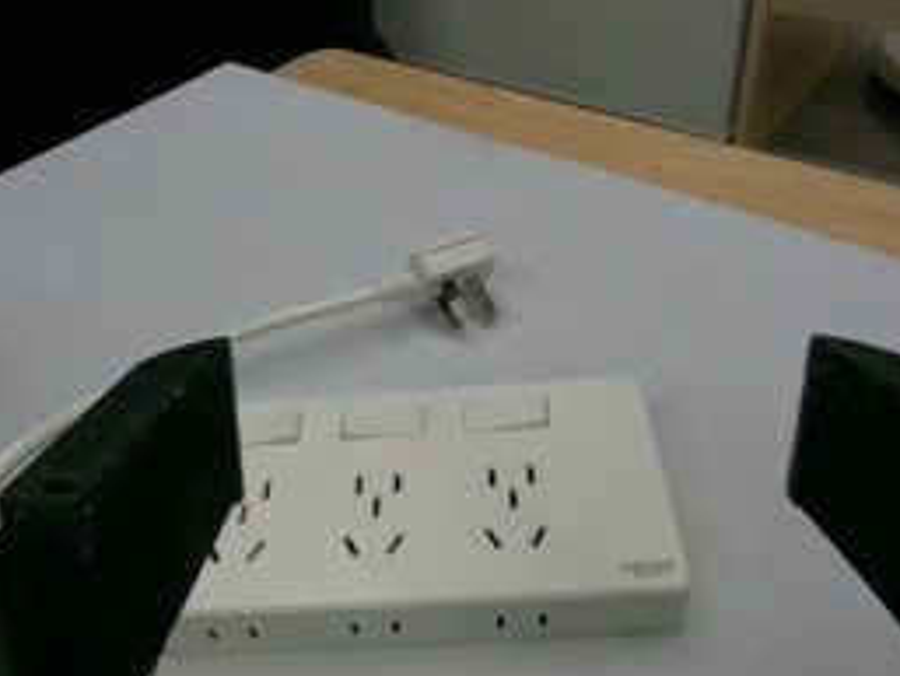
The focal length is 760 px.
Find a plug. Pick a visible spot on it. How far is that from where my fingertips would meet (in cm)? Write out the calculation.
Where the fingertips would meet: at (510, 373), depth ~ 11.2 cm
Plug: at (450, 264), depth ~ 32.5 cm
Forward = object depth - fingertip depth = 32.5 - 11.2 = 21.3 cm
Right of the fingertips ~ -0.9 cm
Down from the fingertips ~ -3.4 cm
Total distance = sqrt(forward**2 + right**2 + down**2) = sqrt(21.3**2 + (-0.9)**2 + (-3.4)**2) = 21.6 cm
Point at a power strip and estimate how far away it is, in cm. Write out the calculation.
Pixel: (453, 513)
Edge pixels: (415, 392), (428, 644)
Apparent size = sqrt((428 - 415)**2 + (644 - 392)**2) = 252 px
Physical size ~ 8.6 cm
Distance = focal length * physical size / apparent size = 760 * 8.6 / 252 = 25.9 cm
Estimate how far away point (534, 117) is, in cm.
52.7
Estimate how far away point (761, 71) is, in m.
1.39
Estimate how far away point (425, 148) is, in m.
0.47
